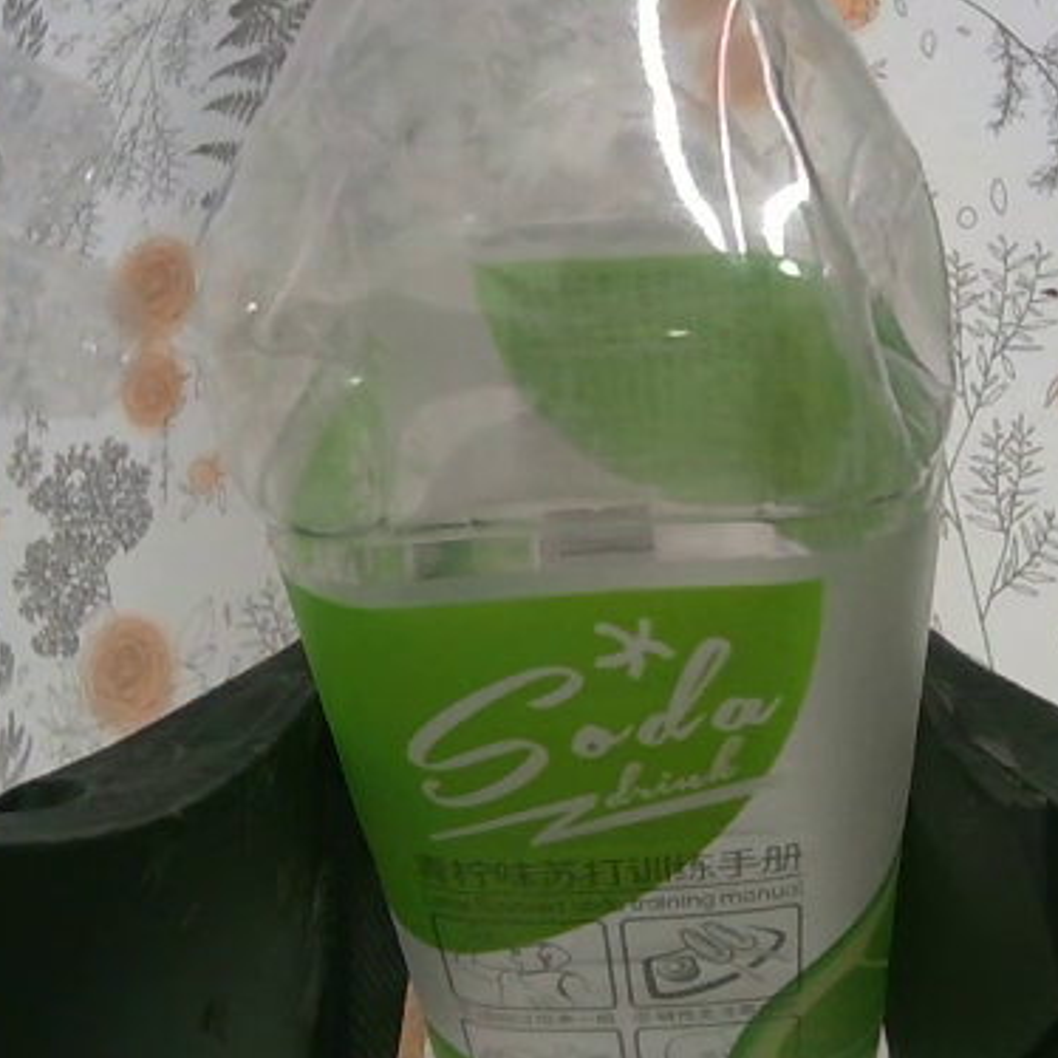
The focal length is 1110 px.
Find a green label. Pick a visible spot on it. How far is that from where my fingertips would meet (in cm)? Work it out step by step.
Where the fingertips would meet: at (638, 592), depth ≈ 14.9 cm
Green label: at (547, 748), depth ≈ 8.3 cm
Ahead = object depth - fingertip depth = 8.3 - 14.9 = -6.6 cm
Right of the fingertips ≈ -0.7 cm
Down from the fingertips ≈ 0.3 cm
Total distance = sqrt(ahead^2 + right^2 + down^2) = sqrt((-6.6)^2 + (-0.7)^2 + 0.3^2) = 6.6 cm
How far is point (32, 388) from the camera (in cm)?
40.6
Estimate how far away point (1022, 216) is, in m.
0.334
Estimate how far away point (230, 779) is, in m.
0.079
